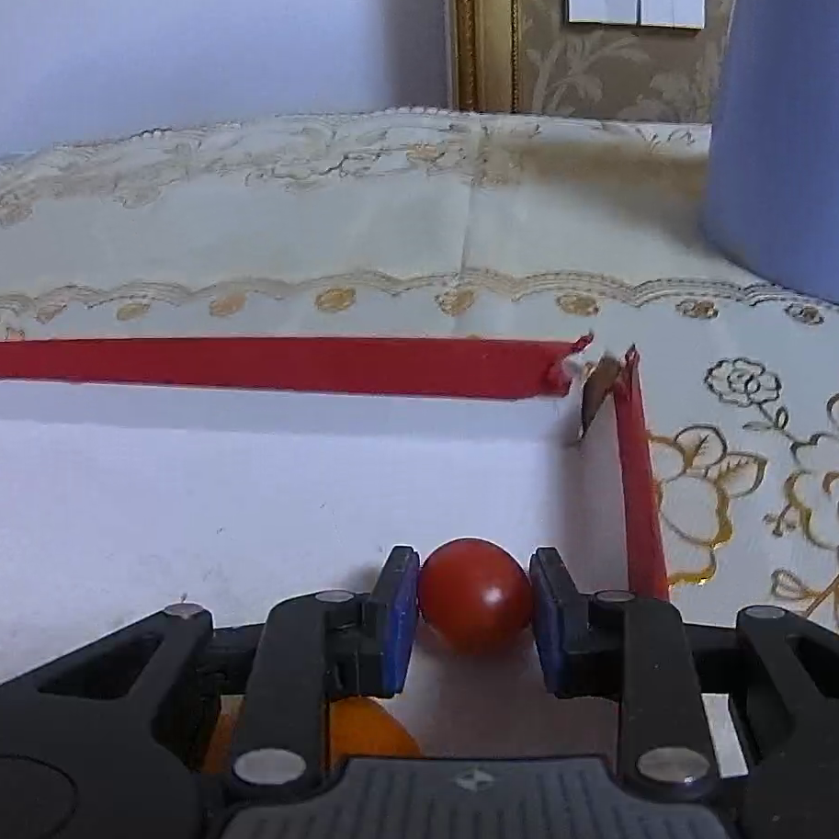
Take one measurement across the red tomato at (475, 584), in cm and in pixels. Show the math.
Physical size ≈ 2.3 cm
Endpoints: (475, 538), (475, 655)
Size in the image = 655 - 538 = 117 px
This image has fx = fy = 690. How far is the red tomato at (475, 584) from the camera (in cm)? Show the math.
Distance from the camera = focal length · physical size / size in the image = 690 · 2.3 / 117 = 13.6 cm
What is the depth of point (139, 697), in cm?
6.4
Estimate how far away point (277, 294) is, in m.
0.305
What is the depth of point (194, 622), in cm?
8.7
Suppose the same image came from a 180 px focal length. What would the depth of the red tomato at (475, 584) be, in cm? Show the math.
Distance from the camera = focal length · physical size / size in the image = 180 · 2.3 / 117 = 3.5 cm
